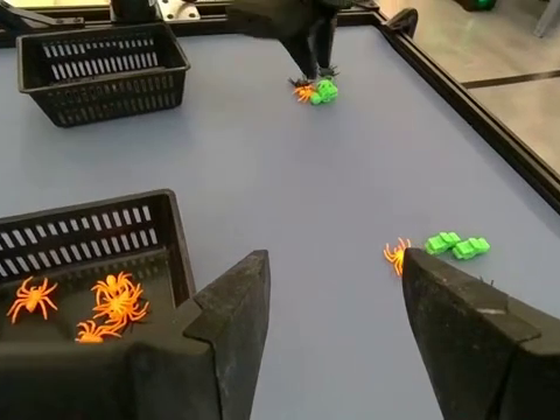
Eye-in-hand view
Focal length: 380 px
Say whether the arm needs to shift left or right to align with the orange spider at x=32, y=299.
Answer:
The orange spider at x=32, y=299? left.
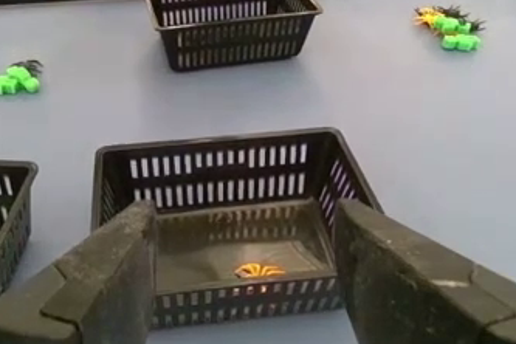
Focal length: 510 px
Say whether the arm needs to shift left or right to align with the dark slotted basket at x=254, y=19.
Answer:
The dark slotted basket at x=254, y=19? right.
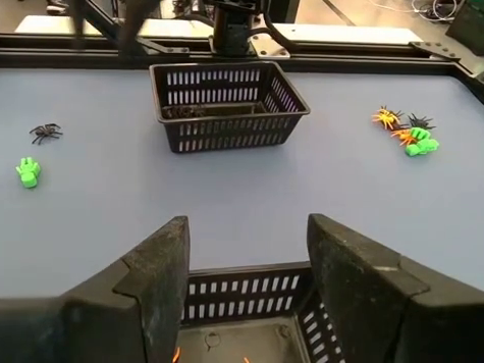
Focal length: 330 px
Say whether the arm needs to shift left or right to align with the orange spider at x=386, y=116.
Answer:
The orange spider at x=386, y=116? right.
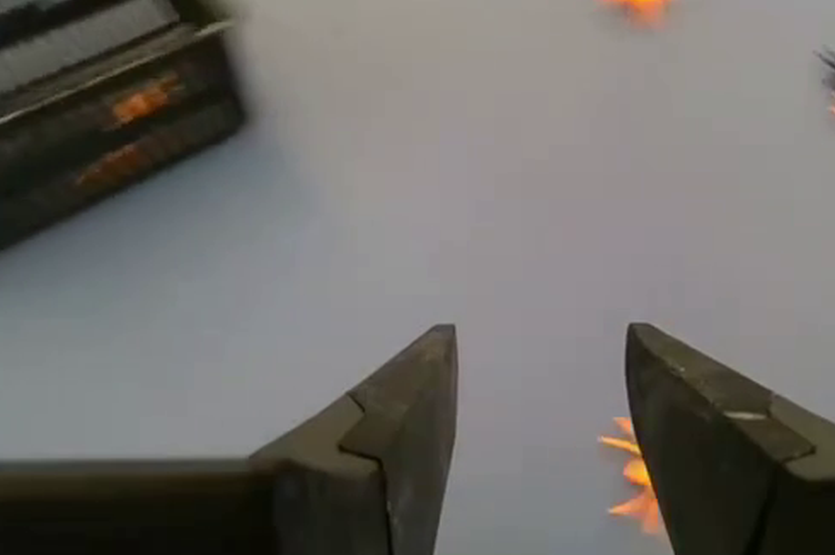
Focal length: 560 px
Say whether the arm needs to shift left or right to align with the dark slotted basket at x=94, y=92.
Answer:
The dark slotted basket at x=94, y=92? left.
